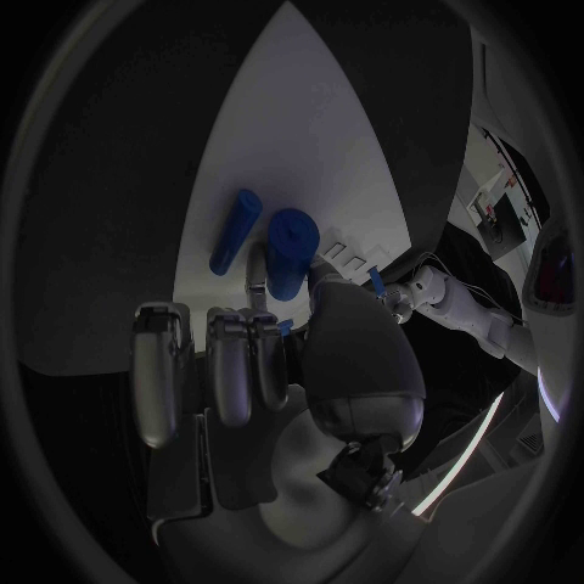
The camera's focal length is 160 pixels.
<question>Along the camera axes (x right, y down, z forward), how far is the thinner blue cylinder from the camera in each direction? Give signed values in cm.</question>
<answer>(-2.8, -2.5, 8.2)</answer>
